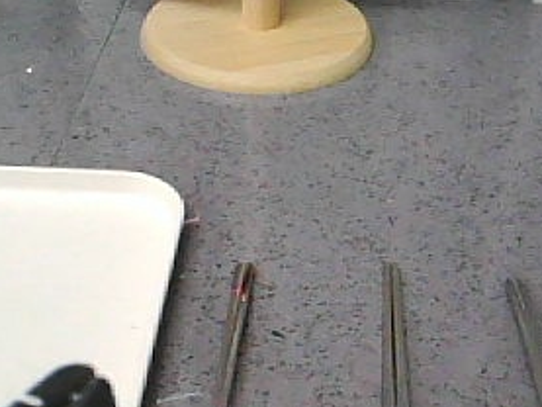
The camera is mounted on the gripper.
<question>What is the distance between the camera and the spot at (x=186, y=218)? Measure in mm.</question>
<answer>484</answer>
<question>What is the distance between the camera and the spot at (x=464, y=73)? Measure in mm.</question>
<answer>610</answer>
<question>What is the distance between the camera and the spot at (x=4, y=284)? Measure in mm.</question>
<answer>443</answer>
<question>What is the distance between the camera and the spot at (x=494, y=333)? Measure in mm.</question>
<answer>418</answer>
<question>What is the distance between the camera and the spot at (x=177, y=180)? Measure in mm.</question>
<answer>510</answer>
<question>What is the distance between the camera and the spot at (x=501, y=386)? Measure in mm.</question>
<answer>393</answer>
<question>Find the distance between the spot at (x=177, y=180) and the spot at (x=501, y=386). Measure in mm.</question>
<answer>205</answer>
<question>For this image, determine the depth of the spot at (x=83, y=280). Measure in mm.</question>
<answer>444</answer>
